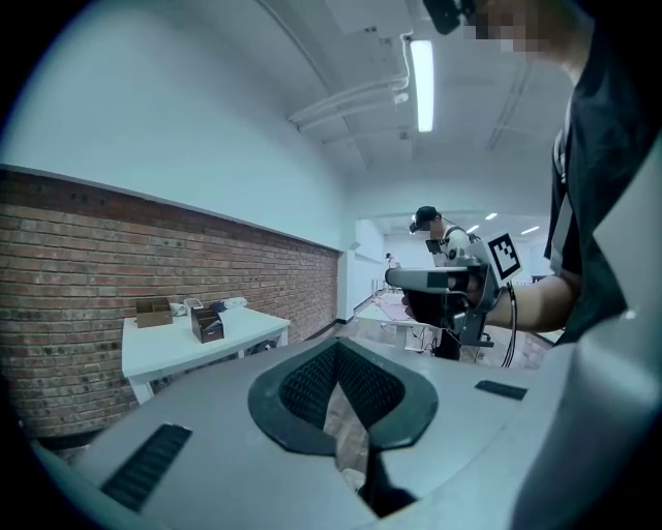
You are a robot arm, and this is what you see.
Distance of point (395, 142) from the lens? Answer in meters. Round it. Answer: 2.14 meters, roughly.
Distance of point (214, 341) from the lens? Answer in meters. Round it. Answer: 0.51 meters, roughly.
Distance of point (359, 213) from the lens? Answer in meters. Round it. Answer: 2.79 meters, roughly.
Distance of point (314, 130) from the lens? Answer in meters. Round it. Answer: 1.84 meters, roughly.
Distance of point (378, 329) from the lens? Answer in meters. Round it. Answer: 2.53 meters, roughly.
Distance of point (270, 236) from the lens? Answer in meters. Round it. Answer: 1.47 meters, roughly.
